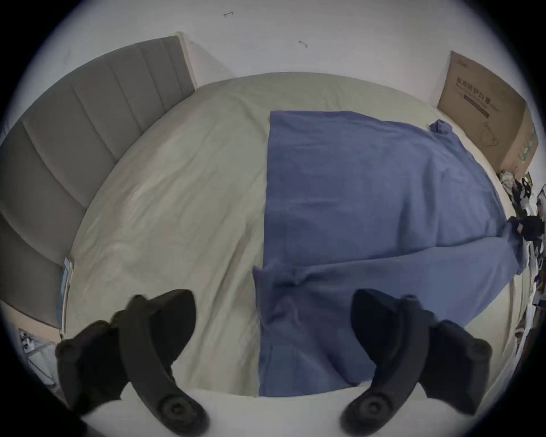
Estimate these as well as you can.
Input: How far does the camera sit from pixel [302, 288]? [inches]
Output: 4.9 in
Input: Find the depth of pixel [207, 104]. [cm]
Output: 38.1 cm
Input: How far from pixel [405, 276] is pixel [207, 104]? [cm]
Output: 58.2 cm
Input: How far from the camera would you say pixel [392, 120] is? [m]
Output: 0.271 m
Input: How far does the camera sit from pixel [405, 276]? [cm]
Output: 11.5 cm
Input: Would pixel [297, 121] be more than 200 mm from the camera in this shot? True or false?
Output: true
